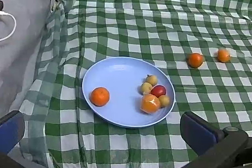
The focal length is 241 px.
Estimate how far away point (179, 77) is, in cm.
56.1
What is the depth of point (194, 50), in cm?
64.4
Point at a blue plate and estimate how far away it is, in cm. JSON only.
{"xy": [120, 72], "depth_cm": 54.5}
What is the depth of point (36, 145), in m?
0.349
